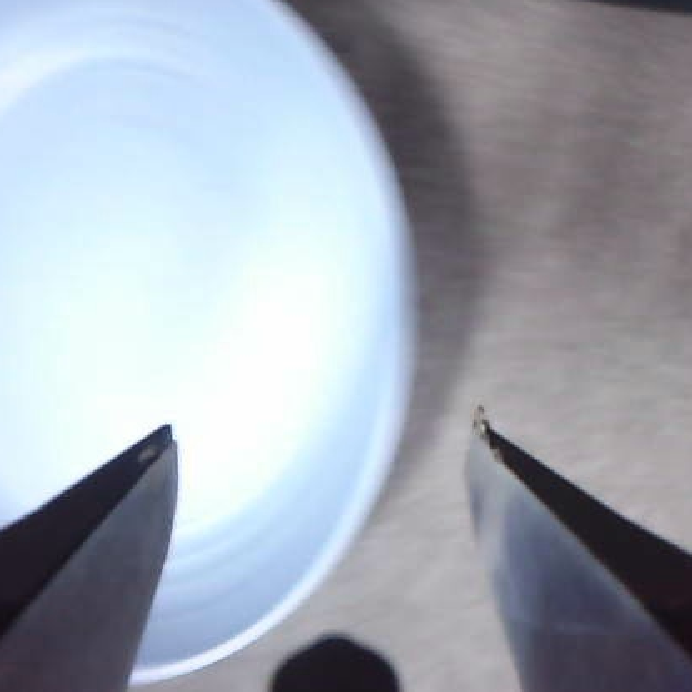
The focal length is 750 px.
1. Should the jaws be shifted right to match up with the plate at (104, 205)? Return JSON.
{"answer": false}
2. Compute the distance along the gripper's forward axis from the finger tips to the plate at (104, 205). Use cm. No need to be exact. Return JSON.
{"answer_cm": 12}
